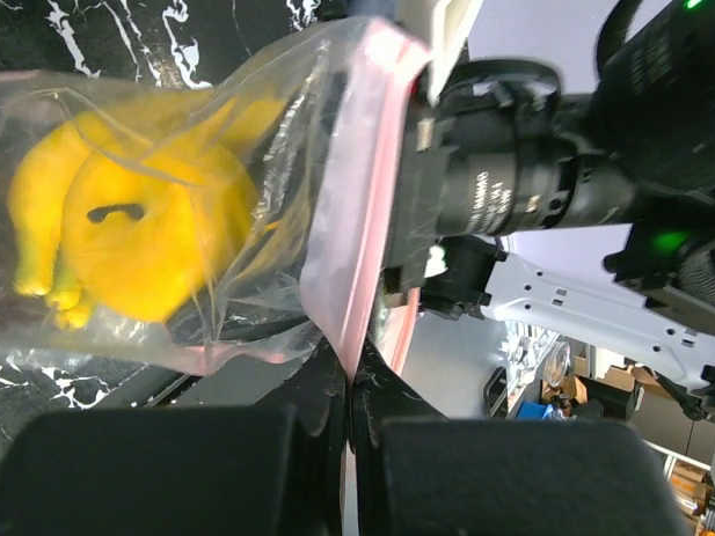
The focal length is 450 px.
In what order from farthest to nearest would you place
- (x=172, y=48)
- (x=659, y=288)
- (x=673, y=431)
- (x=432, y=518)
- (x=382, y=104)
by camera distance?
(x=673, y=431), (x=172, y=48), (x=659, y=288), (x=382, y=104), (x=432, y=518)

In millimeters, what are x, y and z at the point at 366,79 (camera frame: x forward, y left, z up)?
(109, -2, 45)

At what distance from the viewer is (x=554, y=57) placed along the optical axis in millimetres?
602

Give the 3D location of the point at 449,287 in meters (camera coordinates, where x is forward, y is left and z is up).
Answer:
(0.462, -0.093, -0.020)

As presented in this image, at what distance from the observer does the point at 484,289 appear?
45.0 cm

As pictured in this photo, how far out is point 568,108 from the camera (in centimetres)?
16.9

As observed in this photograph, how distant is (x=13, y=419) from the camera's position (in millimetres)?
310

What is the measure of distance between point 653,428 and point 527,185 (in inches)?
174.03

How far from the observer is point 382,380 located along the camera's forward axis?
9.9cm

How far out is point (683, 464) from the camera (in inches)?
135.95

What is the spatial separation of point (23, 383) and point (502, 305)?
39.6 cm

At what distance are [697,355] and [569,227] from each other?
27.9 centimetres

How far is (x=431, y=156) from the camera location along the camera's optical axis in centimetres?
14.3

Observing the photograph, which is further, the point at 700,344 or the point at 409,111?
the point at 700,344

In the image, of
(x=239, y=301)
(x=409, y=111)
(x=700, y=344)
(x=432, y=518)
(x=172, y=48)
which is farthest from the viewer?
(x=700, y=344)

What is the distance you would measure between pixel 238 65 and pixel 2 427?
1.058ft

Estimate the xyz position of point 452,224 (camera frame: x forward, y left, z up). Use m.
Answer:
(0.173, -0.036, 0.017)

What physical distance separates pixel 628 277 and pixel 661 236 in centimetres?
2.1

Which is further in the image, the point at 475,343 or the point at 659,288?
the point at 475,343

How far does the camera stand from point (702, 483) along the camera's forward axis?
3.314m

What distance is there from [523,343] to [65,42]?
89.4 centimetres

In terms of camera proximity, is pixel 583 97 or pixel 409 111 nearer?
pixel 409 111

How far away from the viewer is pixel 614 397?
142.41 inches
